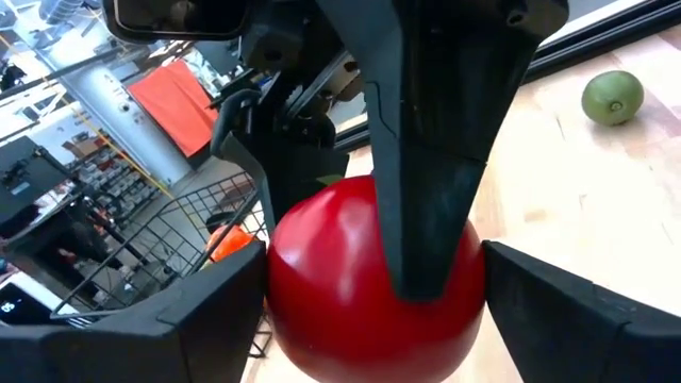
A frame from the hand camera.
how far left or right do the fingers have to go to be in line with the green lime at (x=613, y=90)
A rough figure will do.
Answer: Right 24 cm
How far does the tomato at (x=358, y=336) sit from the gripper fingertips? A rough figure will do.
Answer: 3 cm
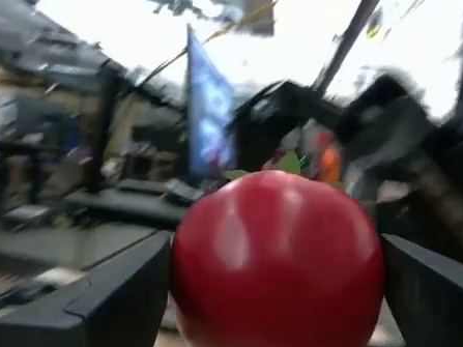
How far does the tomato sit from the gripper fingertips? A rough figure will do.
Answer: 3 cm
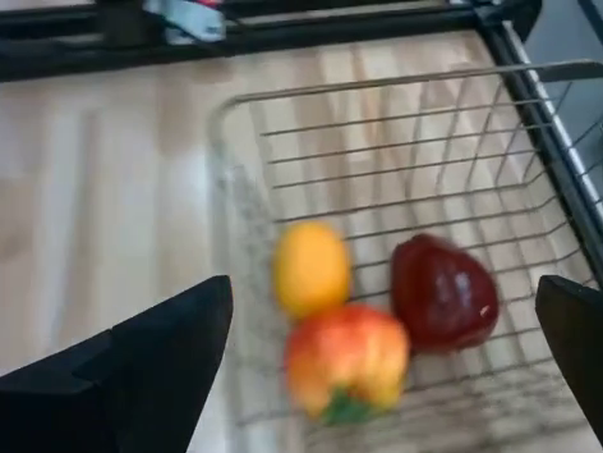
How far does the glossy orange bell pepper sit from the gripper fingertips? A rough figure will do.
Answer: 14 cm
